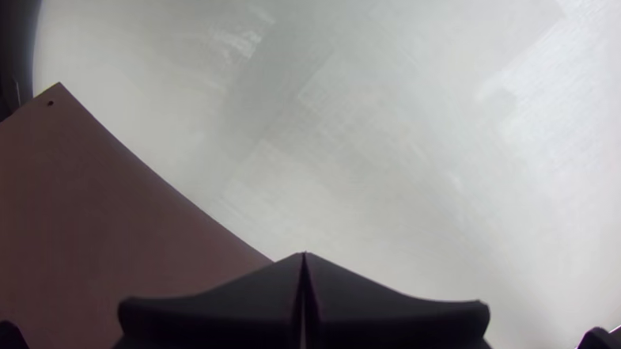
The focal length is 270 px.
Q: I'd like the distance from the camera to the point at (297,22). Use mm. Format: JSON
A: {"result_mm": 239}
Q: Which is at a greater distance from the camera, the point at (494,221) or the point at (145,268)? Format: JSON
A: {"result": "point at (494,221)"}
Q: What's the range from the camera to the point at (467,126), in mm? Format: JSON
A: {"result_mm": 261}
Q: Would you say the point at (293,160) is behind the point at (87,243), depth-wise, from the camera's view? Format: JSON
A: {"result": true}
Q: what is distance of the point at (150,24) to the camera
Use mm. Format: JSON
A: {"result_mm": 256}
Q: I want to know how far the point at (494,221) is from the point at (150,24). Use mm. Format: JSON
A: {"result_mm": 522}
